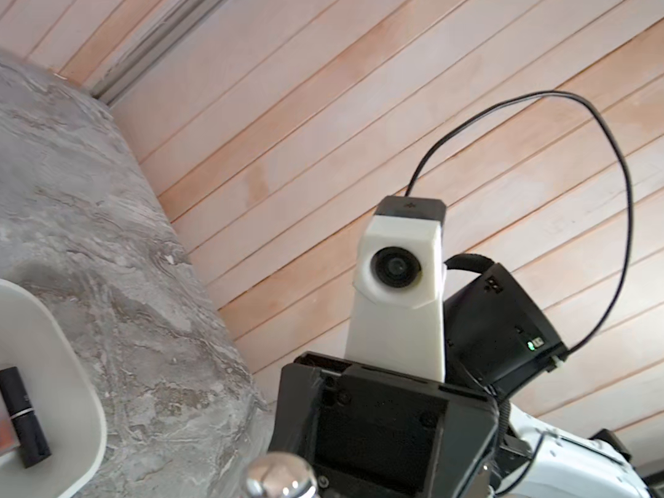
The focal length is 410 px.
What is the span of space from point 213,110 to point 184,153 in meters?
0.089

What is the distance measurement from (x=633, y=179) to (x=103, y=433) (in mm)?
763

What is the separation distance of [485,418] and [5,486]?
33.4 cm

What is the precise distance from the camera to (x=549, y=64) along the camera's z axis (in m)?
0.697

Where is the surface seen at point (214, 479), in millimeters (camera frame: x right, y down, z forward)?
(-148, 271, 483)

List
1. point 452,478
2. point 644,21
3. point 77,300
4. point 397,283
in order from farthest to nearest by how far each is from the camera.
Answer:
point 644,21 → point 77,300 → point 397,283 → point 452,478

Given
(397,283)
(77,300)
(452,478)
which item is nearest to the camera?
(452,478)

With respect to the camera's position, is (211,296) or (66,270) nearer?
(66,270)

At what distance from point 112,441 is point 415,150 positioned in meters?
0.593

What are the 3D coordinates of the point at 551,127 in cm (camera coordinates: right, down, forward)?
(32.8, -17.0, 70.1)

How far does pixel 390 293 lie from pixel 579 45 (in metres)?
0.673

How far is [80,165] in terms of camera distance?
56.6 cm

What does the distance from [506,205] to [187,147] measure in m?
0.554

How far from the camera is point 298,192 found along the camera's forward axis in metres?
0.739

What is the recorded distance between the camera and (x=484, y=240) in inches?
28.12

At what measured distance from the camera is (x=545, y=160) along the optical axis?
0.704m

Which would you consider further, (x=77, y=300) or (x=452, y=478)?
(x=77, y=300)

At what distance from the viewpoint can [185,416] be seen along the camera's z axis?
49.6cm

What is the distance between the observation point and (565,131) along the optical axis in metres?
0.699

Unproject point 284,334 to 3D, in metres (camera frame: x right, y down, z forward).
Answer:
(-0.091, 0.151, 0.750)

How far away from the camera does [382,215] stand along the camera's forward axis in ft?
0.648

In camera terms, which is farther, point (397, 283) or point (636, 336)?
point (636, 336)

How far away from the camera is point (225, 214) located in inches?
29.49
